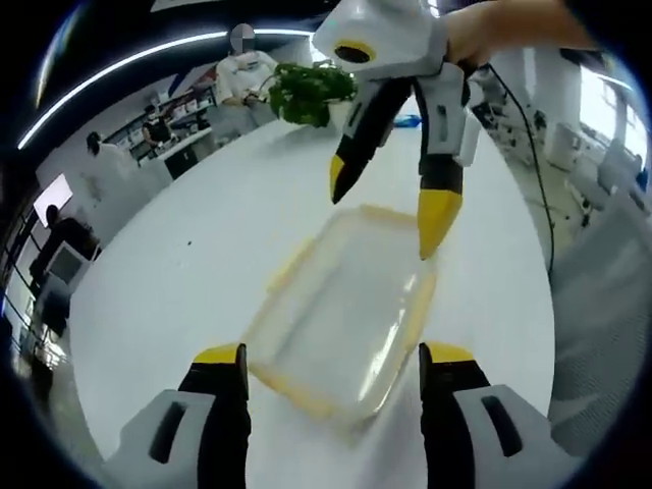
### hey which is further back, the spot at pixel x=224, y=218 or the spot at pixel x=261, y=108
The spot at pixel x=261, y=108

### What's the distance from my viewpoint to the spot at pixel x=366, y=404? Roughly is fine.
147mm

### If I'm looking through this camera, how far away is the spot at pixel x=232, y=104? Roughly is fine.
1074mm

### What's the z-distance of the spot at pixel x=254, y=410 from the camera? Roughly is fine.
151mm

